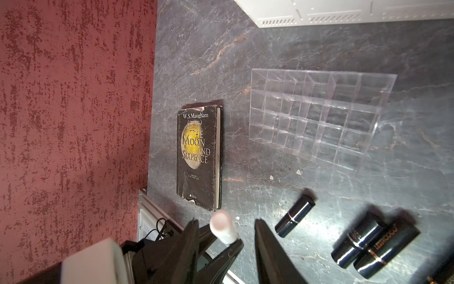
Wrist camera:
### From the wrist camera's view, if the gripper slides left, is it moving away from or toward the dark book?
toward

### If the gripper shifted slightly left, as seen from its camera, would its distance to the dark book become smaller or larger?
smaller

